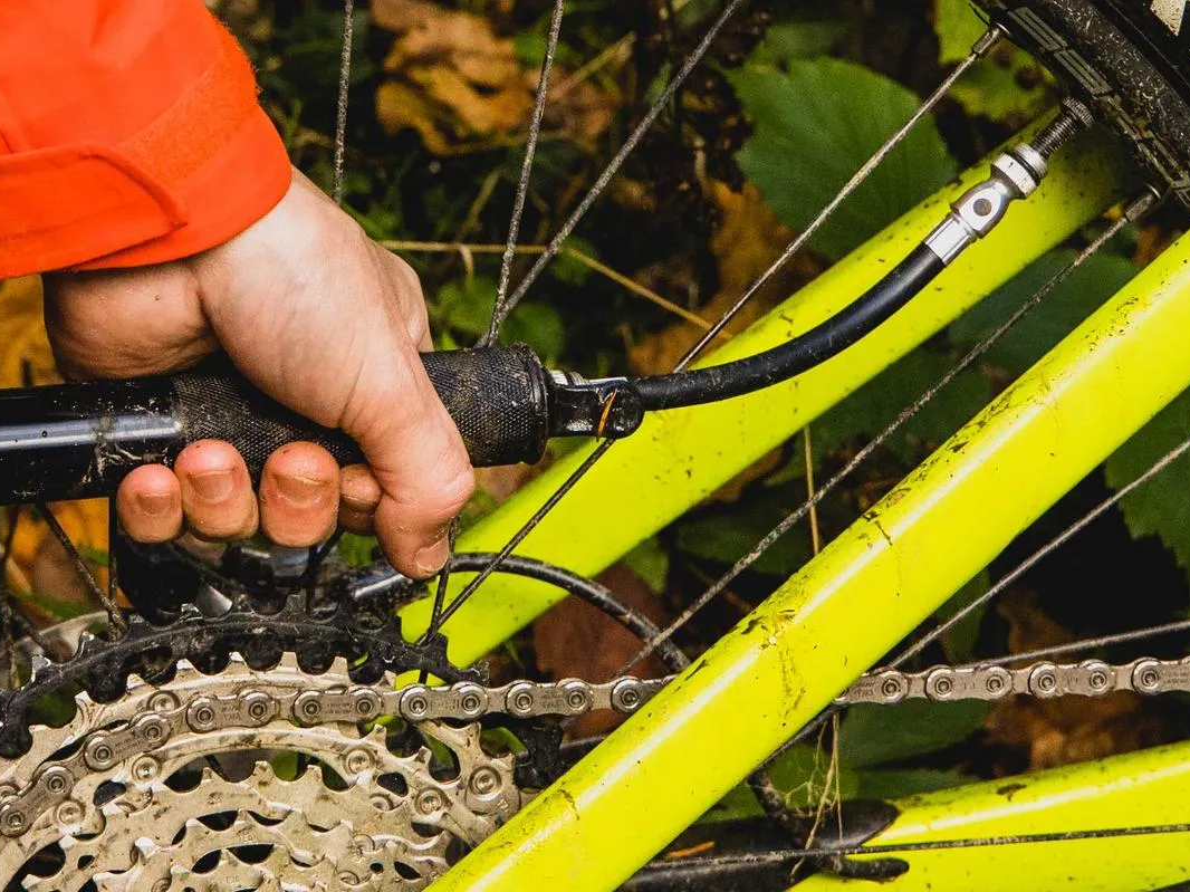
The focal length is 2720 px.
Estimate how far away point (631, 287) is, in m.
1.00
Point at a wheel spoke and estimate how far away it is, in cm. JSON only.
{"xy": [891, 425], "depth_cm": 71.0}
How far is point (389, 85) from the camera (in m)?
1.06
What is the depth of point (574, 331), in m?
1.04
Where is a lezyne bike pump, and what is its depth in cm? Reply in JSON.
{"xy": [107, 423], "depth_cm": 63.8}
